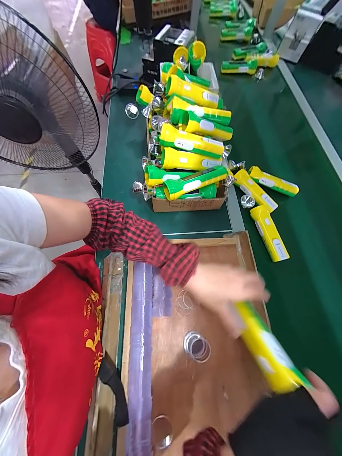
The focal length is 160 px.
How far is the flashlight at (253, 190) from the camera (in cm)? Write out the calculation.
Edge pixels: (236, 173), (274, 210)
Real size ~ 17.0 cm
Size in the image = sqrt((274 - 236)**2 + (210 - 173)**2) = 53 px
Depth = focal length * real size / size in the image = 160 * 17.0 / 53 = 51.3 cm
